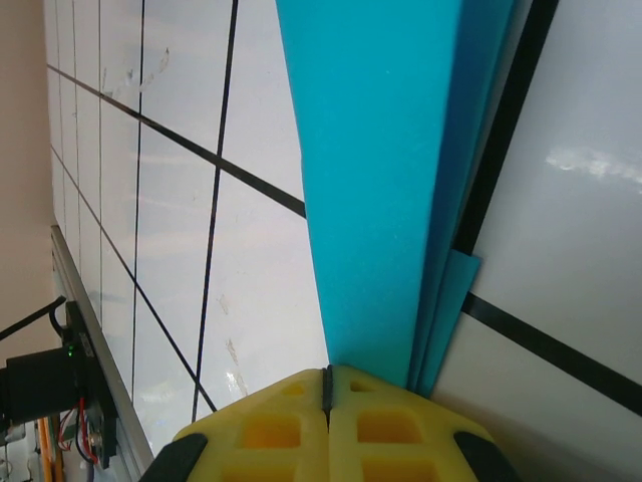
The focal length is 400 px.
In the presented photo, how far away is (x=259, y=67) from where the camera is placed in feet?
0.386

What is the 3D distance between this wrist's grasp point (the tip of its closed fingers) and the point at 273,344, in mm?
36

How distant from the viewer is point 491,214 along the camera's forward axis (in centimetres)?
6.6

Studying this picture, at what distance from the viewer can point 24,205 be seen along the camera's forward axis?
56.9cm

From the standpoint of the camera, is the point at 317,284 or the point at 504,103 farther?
the point at 317,284

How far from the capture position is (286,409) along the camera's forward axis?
0.234 feet

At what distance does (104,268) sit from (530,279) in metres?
0.331

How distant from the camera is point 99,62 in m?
0.274

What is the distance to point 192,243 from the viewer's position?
170mm

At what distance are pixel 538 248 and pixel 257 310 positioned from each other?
0.298 feet

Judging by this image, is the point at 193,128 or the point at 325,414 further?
the point at 193,128

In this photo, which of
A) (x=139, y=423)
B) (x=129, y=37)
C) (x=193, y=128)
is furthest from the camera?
(x=139, y=423)

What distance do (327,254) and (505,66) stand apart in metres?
0.049

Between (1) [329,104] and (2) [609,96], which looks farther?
(1) [329,104]

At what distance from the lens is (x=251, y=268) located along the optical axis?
13.1 centimetres

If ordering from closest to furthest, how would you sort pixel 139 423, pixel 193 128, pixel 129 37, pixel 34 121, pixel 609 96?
pixel 609 96
pixel 193 128
pixel 129 37
pixel 139 423
pixel 34 121

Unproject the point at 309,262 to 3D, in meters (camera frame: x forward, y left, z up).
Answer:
(0.106, 0.003, -0.005)

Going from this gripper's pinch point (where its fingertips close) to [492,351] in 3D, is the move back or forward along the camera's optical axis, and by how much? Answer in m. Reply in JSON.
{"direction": "back", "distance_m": 0.025}

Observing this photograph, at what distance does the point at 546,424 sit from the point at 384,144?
5.3cm

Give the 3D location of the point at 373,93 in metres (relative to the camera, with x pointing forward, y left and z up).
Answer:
(0.071, -0.010, 0.027)

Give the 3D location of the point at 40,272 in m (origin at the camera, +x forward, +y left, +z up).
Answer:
(0.619, 0.442, -0.043)

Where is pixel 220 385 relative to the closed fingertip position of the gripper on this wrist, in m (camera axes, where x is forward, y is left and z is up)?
(0.067, 0.043, -0.022)

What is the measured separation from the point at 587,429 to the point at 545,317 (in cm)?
1.7

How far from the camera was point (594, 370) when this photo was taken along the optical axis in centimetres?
5.6

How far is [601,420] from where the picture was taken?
5.6 cm

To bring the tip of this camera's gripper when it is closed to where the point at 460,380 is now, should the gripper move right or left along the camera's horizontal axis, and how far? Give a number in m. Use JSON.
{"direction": "right", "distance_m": 0.024}

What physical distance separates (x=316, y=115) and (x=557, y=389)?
0.066 m
